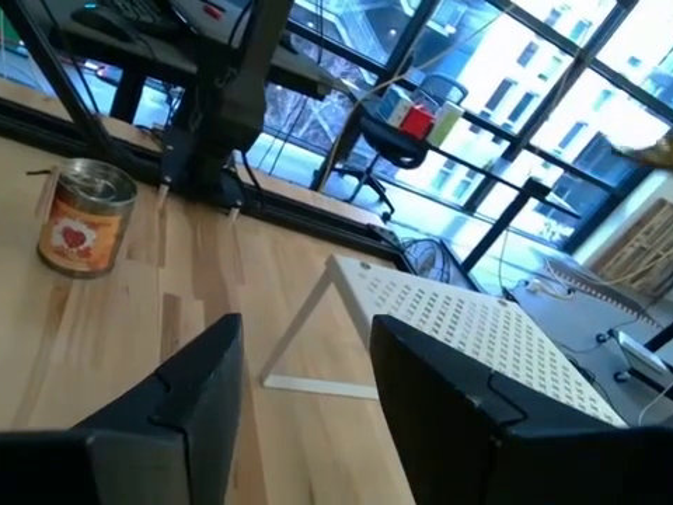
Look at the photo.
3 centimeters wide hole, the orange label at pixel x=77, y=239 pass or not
no
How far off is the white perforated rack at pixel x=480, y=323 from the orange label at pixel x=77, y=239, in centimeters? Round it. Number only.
36
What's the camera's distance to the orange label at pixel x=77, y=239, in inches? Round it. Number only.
16
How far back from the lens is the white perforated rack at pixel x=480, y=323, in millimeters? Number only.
386
